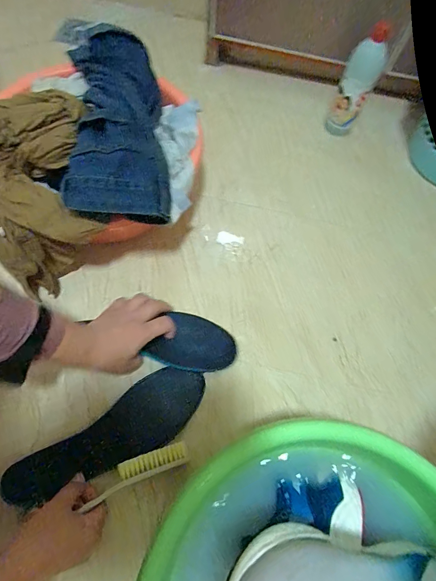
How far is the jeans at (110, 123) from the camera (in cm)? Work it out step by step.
Edge pixels: (113, 25), (103, 221)
Physical span ≈ 28.8 cm
Span in pixels = √((113 − 103)² + (221 − 25)²) = 196 px
Focal length ≈ 330 px
Depth = focal length × physical span ÷ span in pixels = 330 × 28.8 ÷ 196 = 48.5 cm
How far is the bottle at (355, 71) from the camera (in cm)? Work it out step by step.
Edge pixels: (386, 22), (330, 134)
Physical span ≈ 24.1 cm
Span in pixels = √((386 − 330)² + (134 − 22)²) = 125 px
Depth = focal length × physical span ÷ span in pixels = 330 × 24.1 ÷ 125 = 63.6 cm
